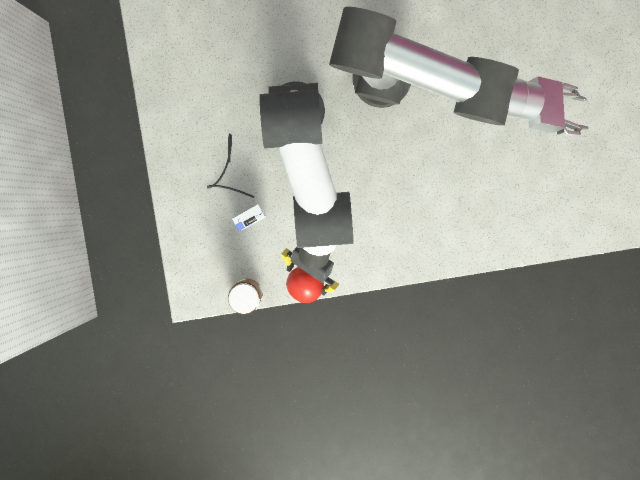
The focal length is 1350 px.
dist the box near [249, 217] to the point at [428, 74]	0.6 m
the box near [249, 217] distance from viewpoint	2.9 m
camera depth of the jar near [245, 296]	2.9 m
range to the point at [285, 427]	4.0 m
